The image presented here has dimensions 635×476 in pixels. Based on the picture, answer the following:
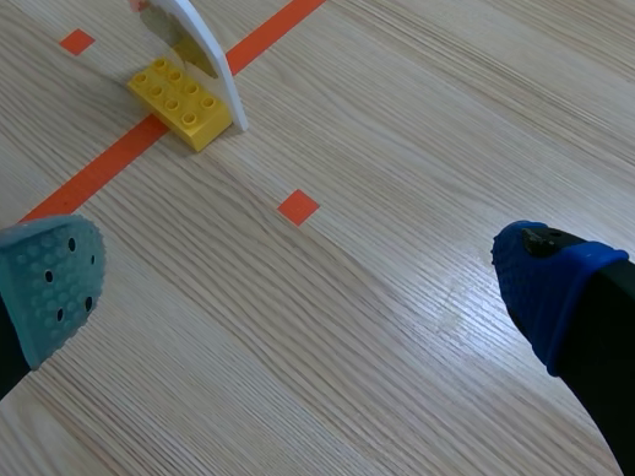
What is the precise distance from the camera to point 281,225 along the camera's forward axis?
30.3 cm

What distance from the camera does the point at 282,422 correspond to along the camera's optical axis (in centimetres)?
25.7

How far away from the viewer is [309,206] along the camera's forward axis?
30.8 centimetres

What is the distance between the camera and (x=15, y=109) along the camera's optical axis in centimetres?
33.6

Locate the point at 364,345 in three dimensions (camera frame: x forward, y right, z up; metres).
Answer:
(0.273, 0.027, -0.061)

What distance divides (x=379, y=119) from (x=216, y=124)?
4.40 inches

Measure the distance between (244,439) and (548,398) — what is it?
16.8cm

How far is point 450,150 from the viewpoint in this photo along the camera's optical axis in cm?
32.5

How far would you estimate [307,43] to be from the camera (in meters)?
0.362

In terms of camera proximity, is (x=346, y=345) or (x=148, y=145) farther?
(x=148, y=145)

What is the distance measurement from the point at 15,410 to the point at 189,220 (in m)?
0.136

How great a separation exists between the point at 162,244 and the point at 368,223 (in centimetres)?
12.7

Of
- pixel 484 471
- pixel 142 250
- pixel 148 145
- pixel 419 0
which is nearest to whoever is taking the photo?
pixel 484 471

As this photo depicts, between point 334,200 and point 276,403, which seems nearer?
point 276,403

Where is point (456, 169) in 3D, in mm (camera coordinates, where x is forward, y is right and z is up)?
(319, 94, 46)

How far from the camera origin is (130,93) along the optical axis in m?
0.342

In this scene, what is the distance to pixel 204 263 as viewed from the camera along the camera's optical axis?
293mm
